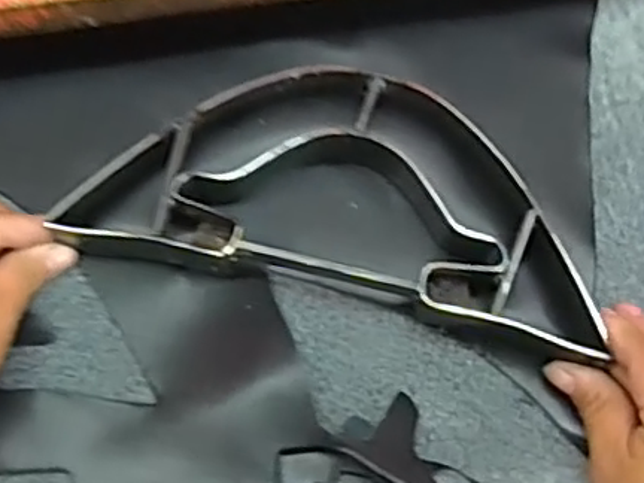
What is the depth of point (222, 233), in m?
0.417
